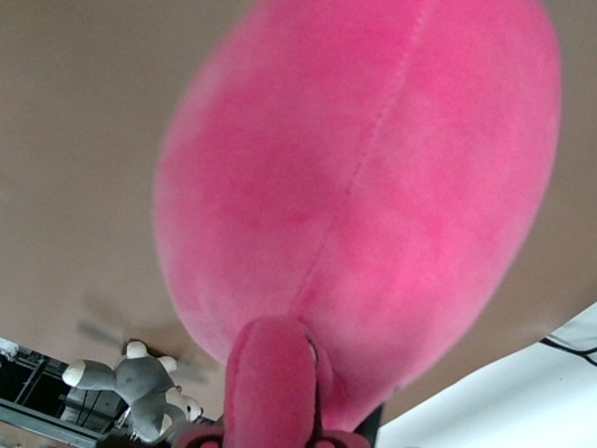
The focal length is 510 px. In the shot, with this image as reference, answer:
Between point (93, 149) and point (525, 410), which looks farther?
point (525, 410)

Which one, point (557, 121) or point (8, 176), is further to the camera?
point (8, 176)

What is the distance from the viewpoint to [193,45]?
0.538 m

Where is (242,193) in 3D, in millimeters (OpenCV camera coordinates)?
(-19, -11, 179)

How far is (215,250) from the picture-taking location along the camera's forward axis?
17.1 centimetres

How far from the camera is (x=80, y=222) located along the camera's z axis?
0.796 meters

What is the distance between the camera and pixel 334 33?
0.648ft

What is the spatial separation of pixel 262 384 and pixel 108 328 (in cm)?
99.9

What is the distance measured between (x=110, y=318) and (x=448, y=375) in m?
0.649

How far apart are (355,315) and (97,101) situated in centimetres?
55.5

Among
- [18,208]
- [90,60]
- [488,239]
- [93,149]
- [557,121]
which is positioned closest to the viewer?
[488,239]

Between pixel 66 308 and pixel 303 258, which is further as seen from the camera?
pixel 66 308

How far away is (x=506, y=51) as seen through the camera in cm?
19.6

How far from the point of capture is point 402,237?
6.94 inches

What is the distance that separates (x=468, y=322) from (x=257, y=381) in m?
0.107

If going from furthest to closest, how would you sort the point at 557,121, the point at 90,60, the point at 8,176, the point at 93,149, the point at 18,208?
the point at 18,208 → the point at 8,176 → the point at 93,149 → the point at 90,60 → the point at 557,121

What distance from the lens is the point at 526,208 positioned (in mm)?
202

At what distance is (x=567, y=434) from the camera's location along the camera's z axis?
0.963 m

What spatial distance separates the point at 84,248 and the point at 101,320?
0.749 feet

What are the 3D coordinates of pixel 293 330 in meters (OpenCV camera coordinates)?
(-0.001, 0.029, 0.135)

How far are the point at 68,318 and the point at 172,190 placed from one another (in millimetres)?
965

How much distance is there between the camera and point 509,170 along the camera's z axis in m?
0.193

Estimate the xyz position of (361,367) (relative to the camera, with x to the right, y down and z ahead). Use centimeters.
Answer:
(2.1, 4.6, 16.2)
